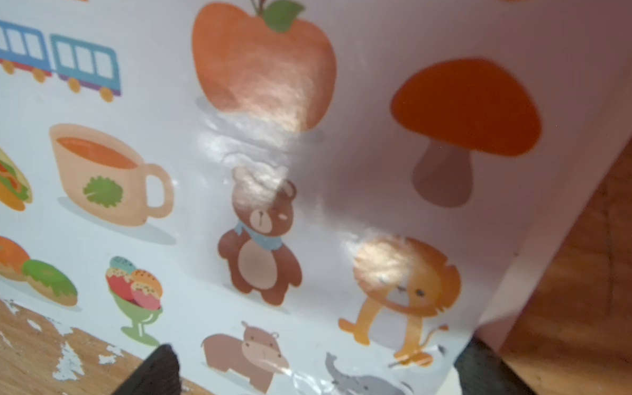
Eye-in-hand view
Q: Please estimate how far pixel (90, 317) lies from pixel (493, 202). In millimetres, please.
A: It's about 158mm.
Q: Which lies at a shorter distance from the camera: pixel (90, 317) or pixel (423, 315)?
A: Pixel (423, 315) is nearer the lens.
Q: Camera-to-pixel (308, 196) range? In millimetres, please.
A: The depth is 94mm.
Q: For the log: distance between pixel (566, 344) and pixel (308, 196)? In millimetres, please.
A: That's roughly 75mm.
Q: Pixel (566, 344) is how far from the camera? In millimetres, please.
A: The depth is 94mm.
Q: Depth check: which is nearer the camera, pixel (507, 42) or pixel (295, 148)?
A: pixel (507, 42)
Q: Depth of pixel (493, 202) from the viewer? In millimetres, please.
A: Maybe 81mm.
